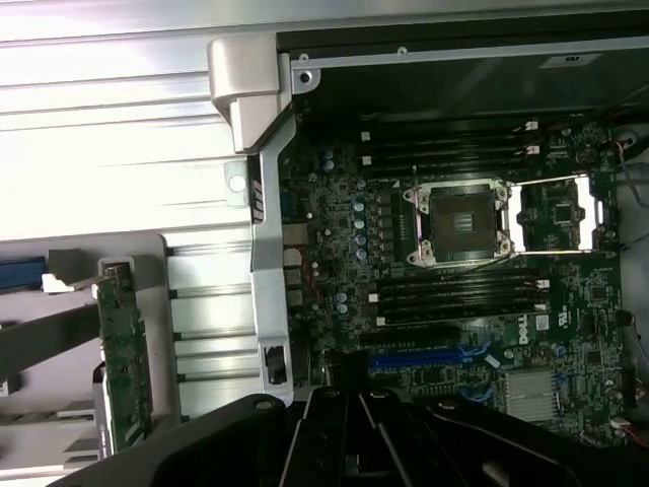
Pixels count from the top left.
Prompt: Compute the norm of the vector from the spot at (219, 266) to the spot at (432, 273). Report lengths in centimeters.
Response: 19.3 centimeters

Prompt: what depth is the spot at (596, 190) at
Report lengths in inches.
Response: 14.0 inches

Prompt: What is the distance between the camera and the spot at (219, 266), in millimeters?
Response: 370 millimeters

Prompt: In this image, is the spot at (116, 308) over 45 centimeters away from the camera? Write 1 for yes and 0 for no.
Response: 0

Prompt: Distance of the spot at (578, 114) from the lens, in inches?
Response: 14.0 inches

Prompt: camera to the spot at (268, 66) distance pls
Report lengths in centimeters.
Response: 19.9 centimeters

